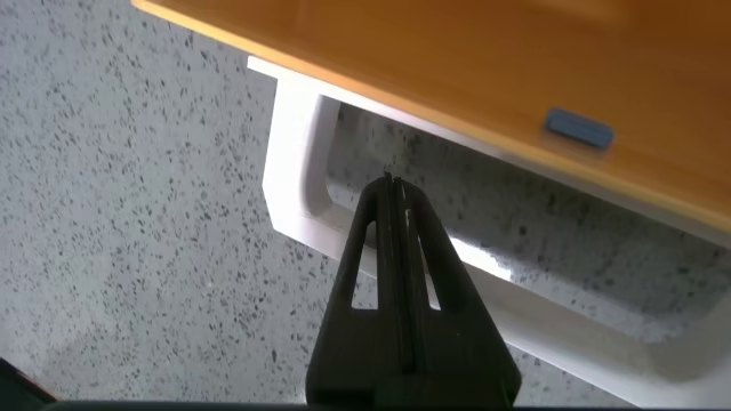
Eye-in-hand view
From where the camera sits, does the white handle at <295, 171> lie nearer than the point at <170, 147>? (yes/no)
yes
